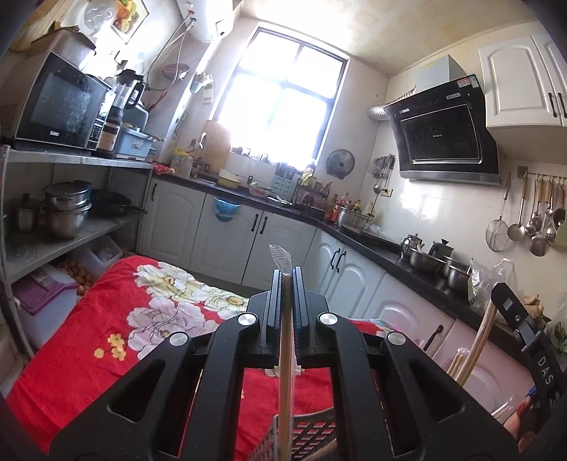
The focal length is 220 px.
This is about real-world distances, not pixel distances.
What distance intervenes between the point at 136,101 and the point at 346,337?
4.024 feet

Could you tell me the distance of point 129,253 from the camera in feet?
3.41

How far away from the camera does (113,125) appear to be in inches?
27.02

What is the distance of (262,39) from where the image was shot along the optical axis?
5.943 feet

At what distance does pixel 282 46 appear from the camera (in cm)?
187.3

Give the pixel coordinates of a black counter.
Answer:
(408, 262)

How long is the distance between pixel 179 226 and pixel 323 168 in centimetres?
141.5

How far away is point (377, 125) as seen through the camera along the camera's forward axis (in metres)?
2.08

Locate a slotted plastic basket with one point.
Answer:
(301, 432)

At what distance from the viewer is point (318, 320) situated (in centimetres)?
7.6

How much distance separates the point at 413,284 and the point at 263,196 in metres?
1.38

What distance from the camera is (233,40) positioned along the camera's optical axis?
164.6cm

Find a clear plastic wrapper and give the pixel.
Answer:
(285,354)

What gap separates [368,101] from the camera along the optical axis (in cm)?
203.2

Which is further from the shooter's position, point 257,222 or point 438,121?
point 257,222

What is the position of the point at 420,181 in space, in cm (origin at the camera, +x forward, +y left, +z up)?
(137.7, -102.1, 33.7)

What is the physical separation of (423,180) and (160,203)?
1889 mm

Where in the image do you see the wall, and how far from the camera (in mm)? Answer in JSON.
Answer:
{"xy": [459, 214], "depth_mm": 975}

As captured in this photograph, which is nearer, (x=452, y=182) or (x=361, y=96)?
(x=452, y=182)

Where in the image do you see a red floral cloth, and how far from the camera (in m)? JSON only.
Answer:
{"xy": [116, 319], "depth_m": 0.251}

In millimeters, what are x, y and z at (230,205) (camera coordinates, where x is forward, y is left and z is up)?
(1351, 332, 131)

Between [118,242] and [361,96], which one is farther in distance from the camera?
[361,96]
